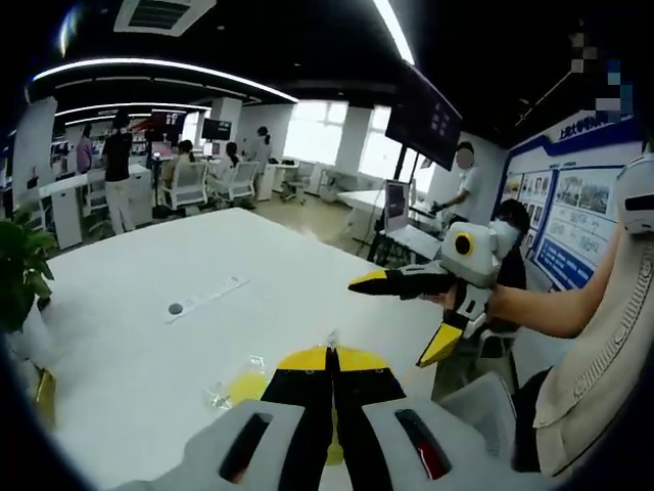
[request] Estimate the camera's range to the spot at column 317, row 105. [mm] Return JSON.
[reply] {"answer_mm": 4830}
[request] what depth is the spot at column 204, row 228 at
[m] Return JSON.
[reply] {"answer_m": 0.853}
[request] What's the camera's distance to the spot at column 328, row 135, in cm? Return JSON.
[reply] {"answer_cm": 494.5}
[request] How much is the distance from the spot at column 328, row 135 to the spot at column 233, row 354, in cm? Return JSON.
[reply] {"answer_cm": 545.9}
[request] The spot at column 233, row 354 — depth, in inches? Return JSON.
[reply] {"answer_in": 14.5}
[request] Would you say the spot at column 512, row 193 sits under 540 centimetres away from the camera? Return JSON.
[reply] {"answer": true}
